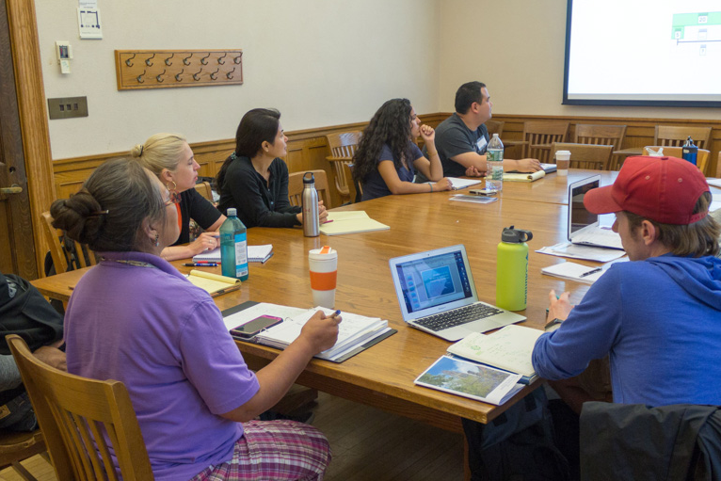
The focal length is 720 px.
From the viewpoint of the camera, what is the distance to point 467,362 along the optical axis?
161 centimetres

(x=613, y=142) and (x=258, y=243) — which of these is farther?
(x=613, y=142)

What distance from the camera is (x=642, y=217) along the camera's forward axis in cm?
147

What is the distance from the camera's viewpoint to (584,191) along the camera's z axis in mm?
2723

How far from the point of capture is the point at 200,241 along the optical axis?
2.66 m

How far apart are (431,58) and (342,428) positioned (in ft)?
15.5

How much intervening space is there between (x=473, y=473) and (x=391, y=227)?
1.30m

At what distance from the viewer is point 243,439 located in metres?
1.64

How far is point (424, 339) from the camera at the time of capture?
176 centimetres

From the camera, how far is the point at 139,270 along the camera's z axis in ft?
4.61

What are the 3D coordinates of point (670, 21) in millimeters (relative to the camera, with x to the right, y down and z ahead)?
(2458, -1736, 5751)

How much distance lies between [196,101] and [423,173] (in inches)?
59.3

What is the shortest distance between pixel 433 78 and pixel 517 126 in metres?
0.92

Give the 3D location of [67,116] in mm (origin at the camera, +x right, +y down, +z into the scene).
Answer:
(-1550, -656, 3829)

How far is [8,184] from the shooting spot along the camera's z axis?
361 cm

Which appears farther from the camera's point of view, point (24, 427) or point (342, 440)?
point (342, 440)

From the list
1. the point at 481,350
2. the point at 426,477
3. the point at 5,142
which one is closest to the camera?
the point at 481,350

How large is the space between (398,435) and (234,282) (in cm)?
100

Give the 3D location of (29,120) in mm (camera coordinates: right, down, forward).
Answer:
(-1661, -604, 3634)

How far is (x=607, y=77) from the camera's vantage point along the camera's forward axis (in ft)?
20.1

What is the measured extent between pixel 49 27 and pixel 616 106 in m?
4.48

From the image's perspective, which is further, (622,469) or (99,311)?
(99,311)

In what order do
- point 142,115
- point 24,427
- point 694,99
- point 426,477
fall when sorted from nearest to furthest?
point 24,427 < point 426,477 < point 142,115 < point 694,99
